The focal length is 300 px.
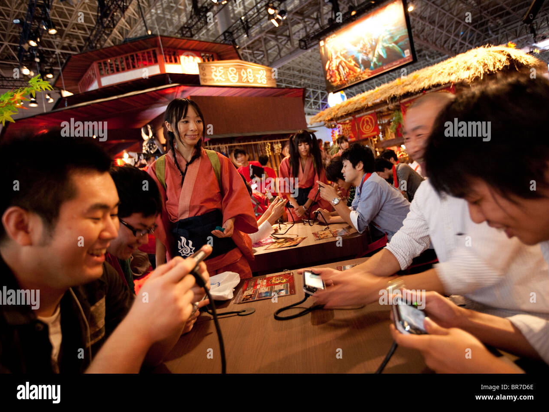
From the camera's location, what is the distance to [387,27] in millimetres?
7119

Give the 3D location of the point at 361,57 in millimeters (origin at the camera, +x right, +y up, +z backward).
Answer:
(2254, 3842, -7874)

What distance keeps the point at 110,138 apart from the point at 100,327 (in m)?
11.3

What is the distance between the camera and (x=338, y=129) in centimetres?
970

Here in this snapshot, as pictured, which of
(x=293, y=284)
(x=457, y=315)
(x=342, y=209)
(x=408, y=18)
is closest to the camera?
(x=457, y=315)

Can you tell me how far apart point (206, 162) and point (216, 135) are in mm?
5246

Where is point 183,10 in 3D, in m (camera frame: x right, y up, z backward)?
(-3.87, 8.34, -12.97)

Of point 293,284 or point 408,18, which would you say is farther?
point 408,18

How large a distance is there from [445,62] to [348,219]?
5.11 metres

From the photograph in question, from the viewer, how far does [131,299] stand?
130cm

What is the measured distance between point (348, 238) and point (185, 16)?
1486cm

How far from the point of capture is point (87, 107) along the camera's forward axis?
726cm

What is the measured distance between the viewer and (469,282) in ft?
3.41

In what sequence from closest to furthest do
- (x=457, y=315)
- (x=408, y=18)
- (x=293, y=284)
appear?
(x=457, y=315) → (x=293, y=284) → (x=408, y=18)

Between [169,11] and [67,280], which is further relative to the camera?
[169,11]

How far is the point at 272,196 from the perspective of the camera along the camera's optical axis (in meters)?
5.03

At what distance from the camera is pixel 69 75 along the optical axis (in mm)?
9530

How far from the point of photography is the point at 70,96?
7.85 m

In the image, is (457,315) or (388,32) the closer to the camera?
(457,315)

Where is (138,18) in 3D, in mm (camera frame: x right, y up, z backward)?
(-5589, 7688, -12512)

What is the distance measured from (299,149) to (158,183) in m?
2.43

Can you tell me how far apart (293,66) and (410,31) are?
43.0ft

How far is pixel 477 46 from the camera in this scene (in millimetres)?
17114
